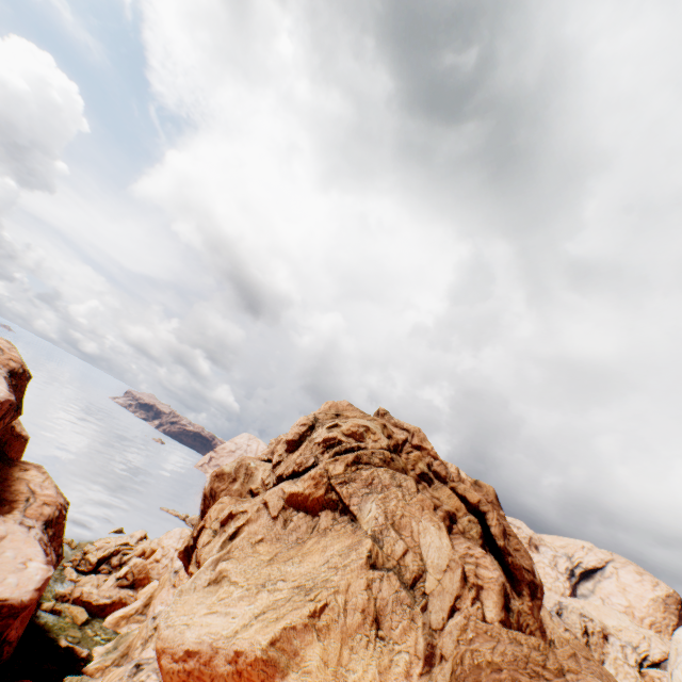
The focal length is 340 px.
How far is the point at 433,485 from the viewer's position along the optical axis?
36281 mm

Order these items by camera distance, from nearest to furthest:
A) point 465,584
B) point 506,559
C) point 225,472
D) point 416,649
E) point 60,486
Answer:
point 416,649 < point 465,584 < point 506,559 < point 225,472 < point 60,486

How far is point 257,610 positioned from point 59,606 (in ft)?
116

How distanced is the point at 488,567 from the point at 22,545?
3849cm

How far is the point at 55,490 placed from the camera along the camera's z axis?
3425 cm

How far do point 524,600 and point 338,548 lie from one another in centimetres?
2177

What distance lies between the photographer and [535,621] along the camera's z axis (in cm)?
3297

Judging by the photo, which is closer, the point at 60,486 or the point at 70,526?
the point at 70,526

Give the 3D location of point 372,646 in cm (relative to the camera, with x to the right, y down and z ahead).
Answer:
(201, 1947, 2175)

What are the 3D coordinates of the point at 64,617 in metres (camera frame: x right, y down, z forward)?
(-32.29, 32.29, 39.81)

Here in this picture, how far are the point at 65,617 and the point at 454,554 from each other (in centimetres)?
4565

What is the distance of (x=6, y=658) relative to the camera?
2562cm

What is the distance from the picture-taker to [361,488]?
30.3m

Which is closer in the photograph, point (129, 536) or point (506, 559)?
point (506, 559)

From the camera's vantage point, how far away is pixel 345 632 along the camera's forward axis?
71.5 ft

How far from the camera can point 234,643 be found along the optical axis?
66.5 feet

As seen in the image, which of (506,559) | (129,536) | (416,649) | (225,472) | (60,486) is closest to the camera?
(416,649)

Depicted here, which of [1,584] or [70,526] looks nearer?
[1,584]

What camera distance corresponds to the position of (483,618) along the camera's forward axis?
88.1 ft

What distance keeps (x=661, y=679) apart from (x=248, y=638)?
103394mm

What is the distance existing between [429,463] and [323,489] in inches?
538

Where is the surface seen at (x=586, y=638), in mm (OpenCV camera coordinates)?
(54834, 66490, 76125)

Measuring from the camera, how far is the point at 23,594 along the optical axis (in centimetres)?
2427
